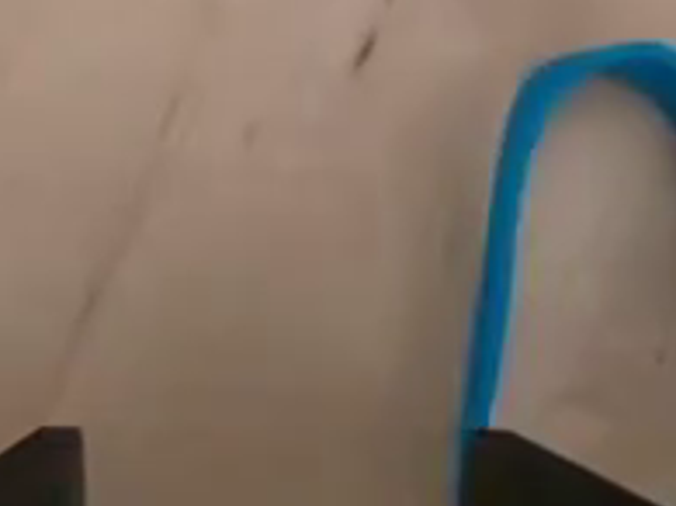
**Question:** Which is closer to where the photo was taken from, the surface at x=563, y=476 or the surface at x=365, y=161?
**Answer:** the surface at x=563, y=476

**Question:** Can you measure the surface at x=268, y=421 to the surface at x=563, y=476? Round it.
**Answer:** 3 centimetres

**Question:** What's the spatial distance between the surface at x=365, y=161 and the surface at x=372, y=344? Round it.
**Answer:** 2 centimetres

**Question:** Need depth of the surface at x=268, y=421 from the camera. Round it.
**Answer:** 12 centimetres

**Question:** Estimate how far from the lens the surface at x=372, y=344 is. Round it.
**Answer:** 12 centimetres

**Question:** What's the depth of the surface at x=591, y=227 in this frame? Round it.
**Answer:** 12 centimetres

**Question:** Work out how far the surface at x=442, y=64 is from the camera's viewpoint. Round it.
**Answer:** 12 centimetres

